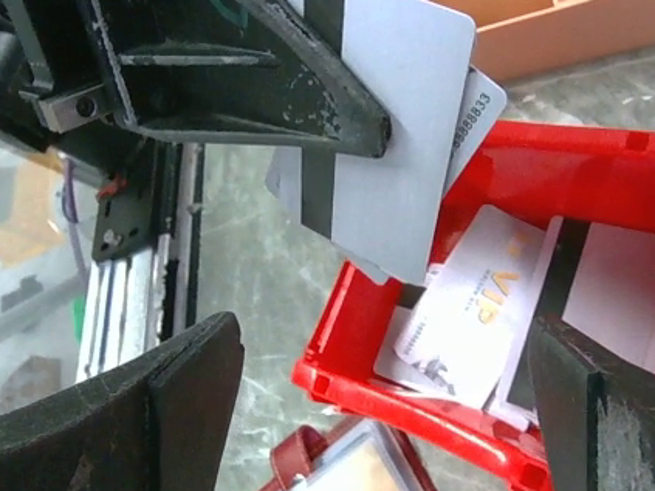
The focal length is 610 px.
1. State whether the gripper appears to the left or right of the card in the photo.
Left
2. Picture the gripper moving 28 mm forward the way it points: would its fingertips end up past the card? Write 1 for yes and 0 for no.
0
